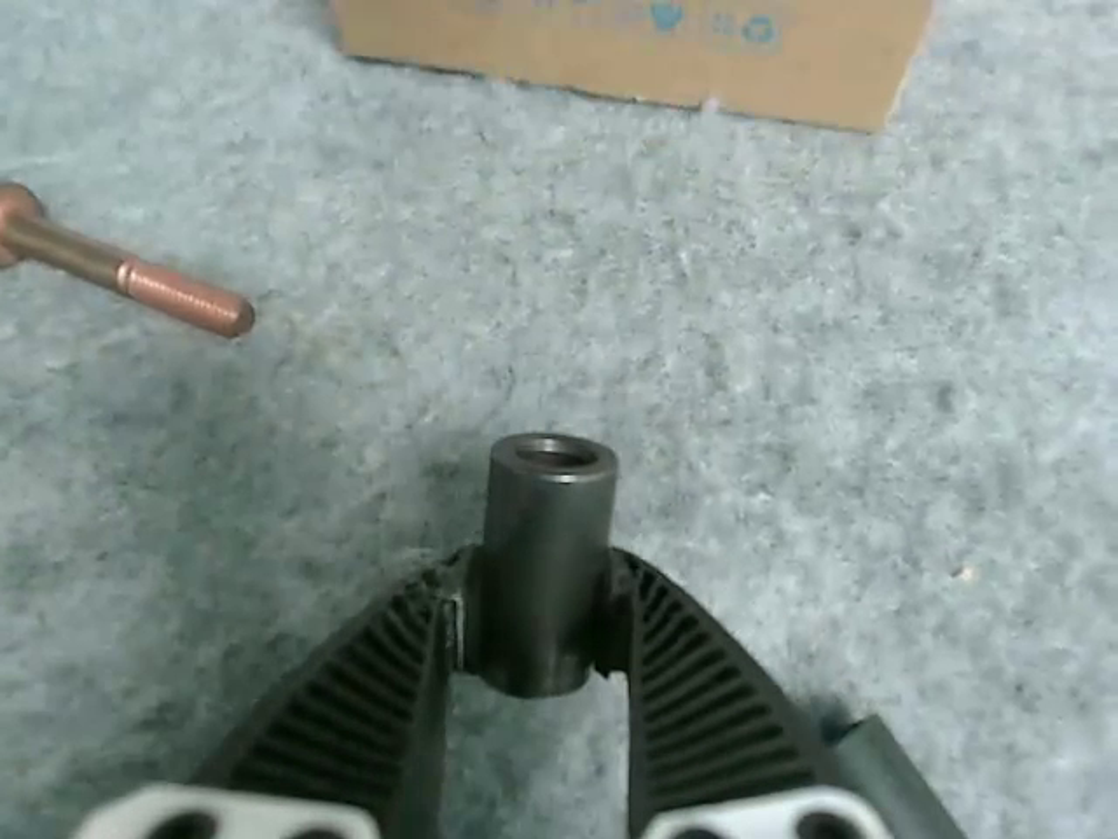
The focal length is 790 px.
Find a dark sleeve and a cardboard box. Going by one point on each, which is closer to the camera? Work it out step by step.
Dark sleeve: pixel (545, 556), depth ≈ 10.9 cm
Cardboard box: pixel (631, 51), depth ≈ 20.6 cm
Comparison: 10.9 < 20.6
Closer to the camera: dark sleeve
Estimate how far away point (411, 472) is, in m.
0.16
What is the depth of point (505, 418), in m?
0.17
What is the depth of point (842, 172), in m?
0.20
